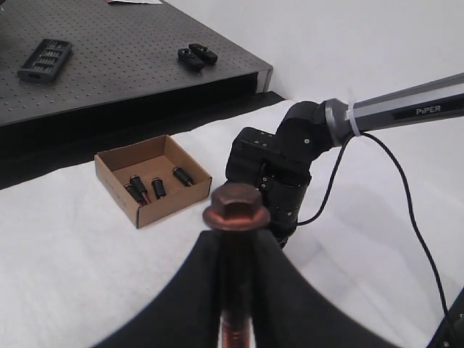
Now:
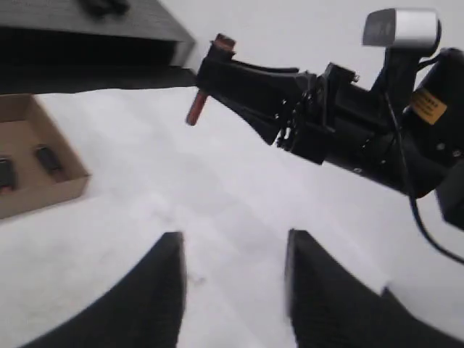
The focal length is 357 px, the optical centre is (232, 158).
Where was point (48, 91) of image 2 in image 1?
[173, 133]
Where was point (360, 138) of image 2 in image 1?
moved
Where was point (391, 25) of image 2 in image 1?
moved
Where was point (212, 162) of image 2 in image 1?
hidden
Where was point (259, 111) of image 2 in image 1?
moved
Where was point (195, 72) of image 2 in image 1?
[278, 93]
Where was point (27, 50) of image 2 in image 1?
[155, 108]
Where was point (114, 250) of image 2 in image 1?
hidden
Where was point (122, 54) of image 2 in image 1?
[217, 94]
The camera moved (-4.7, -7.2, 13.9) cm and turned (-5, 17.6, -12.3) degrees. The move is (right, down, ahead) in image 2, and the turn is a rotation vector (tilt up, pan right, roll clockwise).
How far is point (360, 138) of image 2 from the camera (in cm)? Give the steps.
In image 1: it moved, so can't triangulate
Depth by eye ≈ 28.1 cm
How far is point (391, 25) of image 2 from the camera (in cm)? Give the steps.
In image 1: it moved, so can't triangulate
Depth by eye ≈ 25.8 cm
